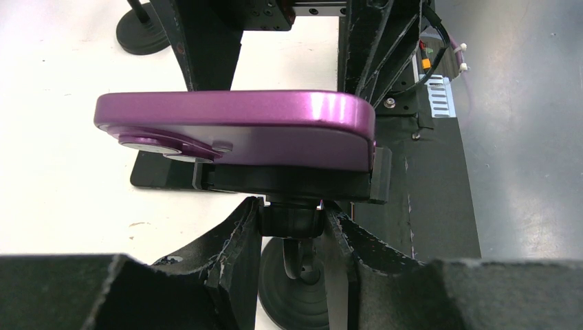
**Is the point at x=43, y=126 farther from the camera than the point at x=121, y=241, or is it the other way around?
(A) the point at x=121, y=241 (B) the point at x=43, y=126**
B

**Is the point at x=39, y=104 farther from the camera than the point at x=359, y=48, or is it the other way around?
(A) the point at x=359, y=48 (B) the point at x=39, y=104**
B

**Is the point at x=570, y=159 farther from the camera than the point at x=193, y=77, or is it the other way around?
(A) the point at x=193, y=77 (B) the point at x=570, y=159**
B

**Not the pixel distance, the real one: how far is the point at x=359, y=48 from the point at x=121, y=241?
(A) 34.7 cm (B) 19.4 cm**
A

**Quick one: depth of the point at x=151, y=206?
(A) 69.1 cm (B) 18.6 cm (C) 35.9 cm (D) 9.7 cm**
C

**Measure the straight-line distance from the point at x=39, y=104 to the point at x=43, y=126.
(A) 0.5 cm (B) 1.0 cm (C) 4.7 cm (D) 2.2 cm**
C

